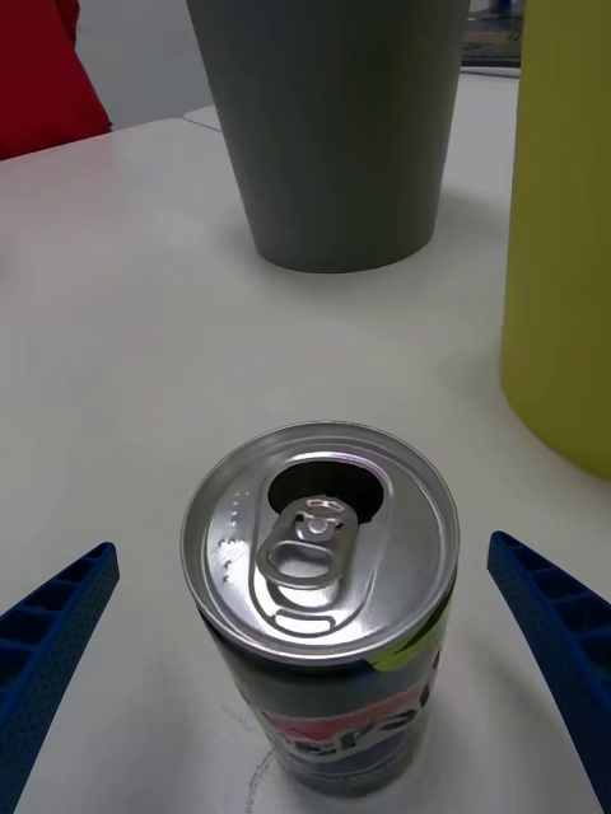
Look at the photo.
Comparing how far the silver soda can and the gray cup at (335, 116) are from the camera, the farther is the gray cup.
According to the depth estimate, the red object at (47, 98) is 78.1 cm from the camera.
